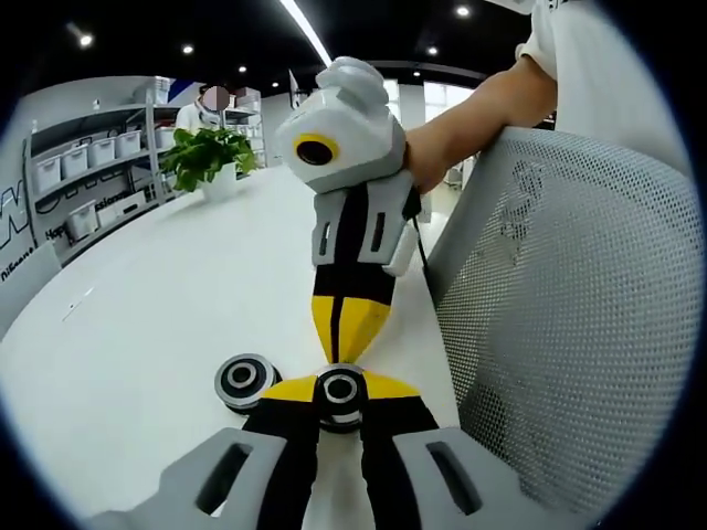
range to pixel <439, 394> (centimetres): 13
depth to pixel <272, 98> (centimetres): 442
pixel <483, 117>–pixel <329, 419> distance (centimetres): 28
camera-to-pixel <309, 353> distance (centimetres): 17
how much farther pixel <483, 117> is than pixel <329, 419> (centimetres): 6
pixel <348, 422> range from camera (centimetres): 11
pixel <299, 345> depth from viewpoint (centimetres): 17
